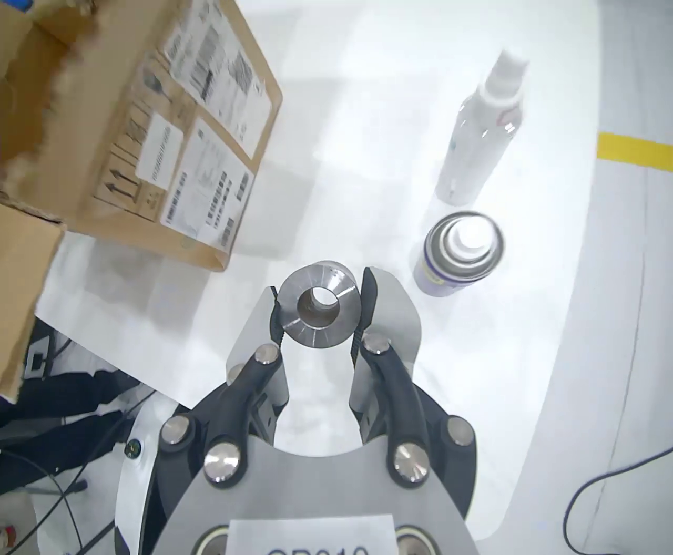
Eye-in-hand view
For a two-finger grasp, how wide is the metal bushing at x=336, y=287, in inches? 1.4in
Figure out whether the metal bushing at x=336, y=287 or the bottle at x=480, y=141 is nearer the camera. the metal bushing
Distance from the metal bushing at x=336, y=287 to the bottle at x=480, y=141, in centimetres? 14.0cm
